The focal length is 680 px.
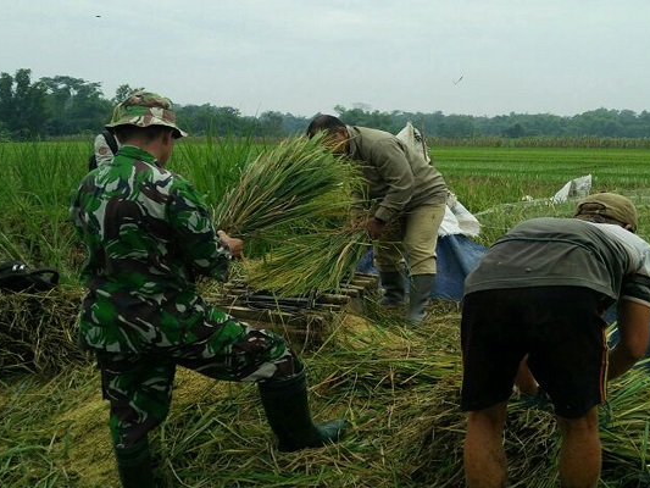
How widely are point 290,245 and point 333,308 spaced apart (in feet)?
1.41

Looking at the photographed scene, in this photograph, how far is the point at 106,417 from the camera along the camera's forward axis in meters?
3.03

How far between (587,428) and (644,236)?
3644 mm

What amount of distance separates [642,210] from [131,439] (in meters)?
5.18

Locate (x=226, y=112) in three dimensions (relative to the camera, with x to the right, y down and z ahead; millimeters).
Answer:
(-813, -1080, 5545)

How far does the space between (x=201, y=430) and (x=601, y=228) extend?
1.72 metres

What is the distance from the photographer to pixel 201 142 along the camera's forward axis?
5674 millimetres

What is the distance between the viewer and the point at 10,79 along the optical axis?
45.6ft

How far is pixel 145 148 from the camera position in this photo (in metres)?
2.29

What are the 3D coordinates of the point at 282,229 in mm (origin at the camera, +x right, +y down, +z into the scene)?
(-225, -74, 3556)

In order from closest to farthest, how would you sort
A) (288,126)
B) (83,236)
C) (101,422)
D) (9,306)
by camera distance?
(83,236) → (101,422) → (9,306) → (288,126)

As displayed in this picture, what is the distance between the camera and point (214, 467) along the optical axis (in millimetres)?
2632

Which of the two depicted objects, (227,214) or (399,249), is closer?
(227,214)

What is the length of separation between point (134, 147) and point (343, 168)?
1.75m

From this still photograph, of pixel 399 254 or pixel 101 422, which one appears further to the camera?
pixel 399 254

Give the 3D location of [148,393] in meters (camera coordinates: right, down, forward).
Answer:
(-0.63, 0.53, 2.38)

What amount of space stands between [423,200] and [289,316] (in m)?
1.50

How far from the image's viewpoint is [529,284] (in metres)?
2.00

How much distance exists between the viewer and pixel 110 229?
7.13ft

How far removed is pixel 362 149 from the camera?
168 inches

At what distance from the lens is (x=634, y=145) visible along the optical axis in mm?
37981

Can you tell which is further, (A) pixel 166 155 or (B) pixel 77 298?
(B) pixel 77 298

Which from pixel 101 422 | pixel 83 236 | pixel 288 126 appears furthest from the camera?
pixel 288 126
